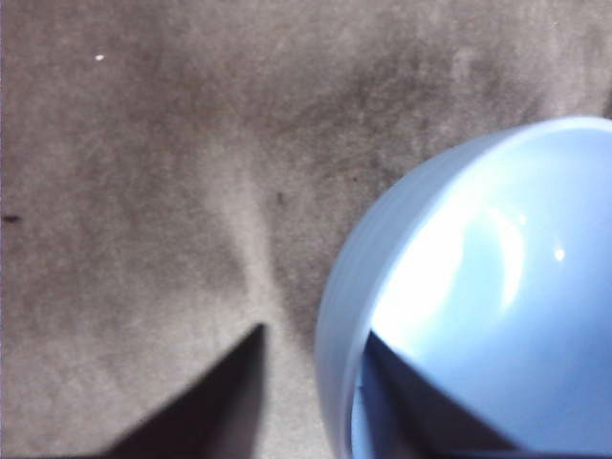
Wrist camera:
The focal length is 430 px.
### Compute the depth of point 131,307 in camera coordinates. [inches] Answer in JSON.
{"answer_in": 5}

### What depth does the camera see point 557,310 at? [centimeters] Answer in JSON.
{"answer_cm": 16}

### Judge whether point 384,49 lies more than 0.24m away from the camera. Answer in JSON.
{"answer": false}

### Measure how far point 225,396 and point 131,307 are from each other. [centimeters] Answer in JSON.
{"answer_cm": 6}

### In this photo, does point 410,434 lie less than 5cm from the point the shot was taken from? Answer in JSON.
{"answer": false}

